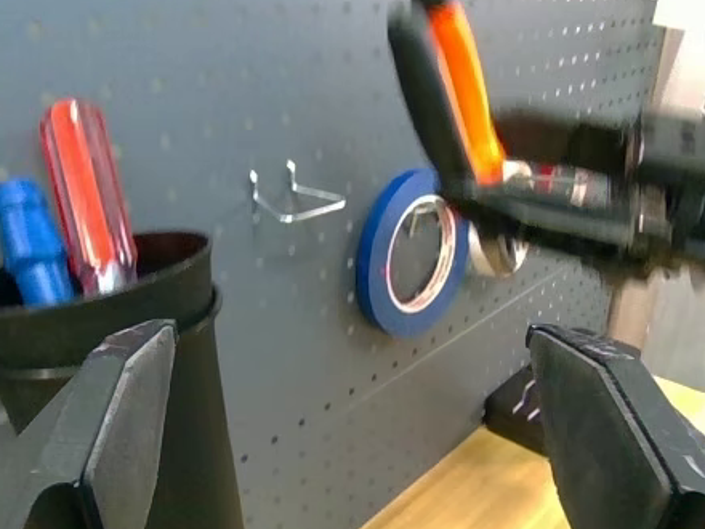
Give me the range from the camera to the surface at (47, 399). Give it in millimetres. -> 172
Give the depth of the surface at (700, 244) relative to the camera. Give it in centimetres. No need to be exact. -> 30
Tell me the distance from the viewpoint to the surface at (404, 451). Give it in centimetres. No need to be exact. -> 51
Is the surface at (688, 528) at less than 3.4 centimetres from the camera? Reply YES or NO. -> NO
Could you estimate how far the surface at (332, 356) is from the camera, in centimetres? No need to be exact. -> 41
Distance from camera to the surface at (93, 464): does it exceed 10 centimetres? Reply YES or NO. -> NO
